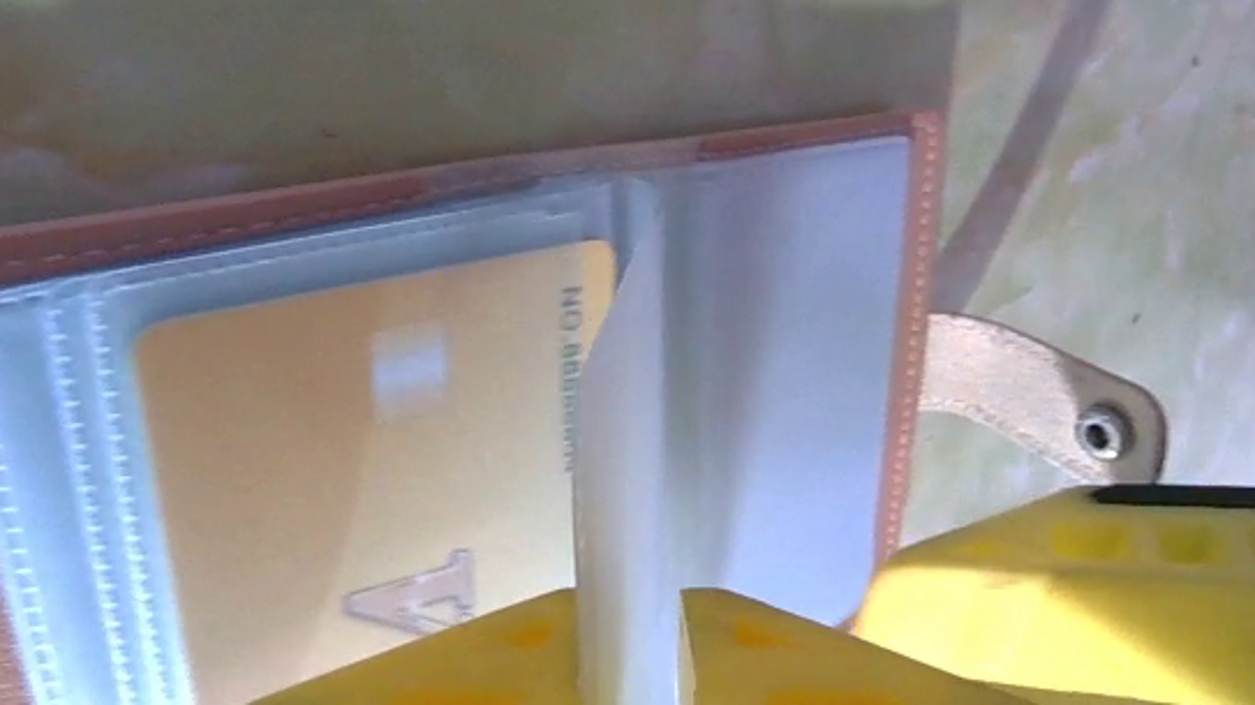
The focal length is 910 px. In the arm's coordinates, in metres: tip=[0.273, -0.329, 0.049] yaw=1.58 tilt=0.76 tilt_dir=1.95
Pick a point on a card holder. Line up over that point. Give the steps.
Card holder: at (780, 283)
Where the gripper would land: (516, 496)
Gap right in the image ≈ 0.047 m
Gap up in the image ≈ 0.020 m
Image right, in the arm's axes = (cos(yaw), sin(yaw)) = (cos(1.58), sin(1.58)) = (-0.009, 1.000)
Image up, in the arm's axes = (-sin(yaw), cos(yaw)) = (-1.000, -0.009)
Move = gap right * image right + gap up * image up = 0.047 * (-0.009, 1.000) + 0.020 * (-1.000, -0.009) = (-0.020, 0.047) m
New position = tip + move = (0.273, -0.329) + (-0.020, 0.047) = (0.253, -0.282) m
Distance to move = sqrt((-0.020)^2 + 0.047^2) = 0.051 m
Lined up to begin with (within 0.02 m)? 0.051 >= 0.02, so no
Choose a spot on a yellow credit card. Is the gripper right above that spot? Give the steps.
Yellow credit card: at (352, 456)
Where the gripper would land: (516, 496)
Gap right in the image ≈ -0.020 m
Gap up in the image ≈ 0.010 m
Image right, in the arm's axes = (cos(yaw), sin(yaw)) = (cos(1.58), sin(1.58)) = (-0.009, 1.000)
Image up, in the arm's axes = (-sin(yaw), cos(yaw)) = (-1.000, -0.009)
Move = gap right * image right + gap up * image up = -0.020 * (-0.009, 1.000) + 0.010 * (-1.000, -0.009) = (-0.010, -0.020) m
New position = tip + move = (0.273, -0.329) + (-0.010, -0.020) = (0.263, -0.349) m
Distance to move = sqrt((-0.010)^2 + (-0.020)^2) = 0.022 m
Lined up (within 0.02 m)? 0.022 >= 0.02, so no
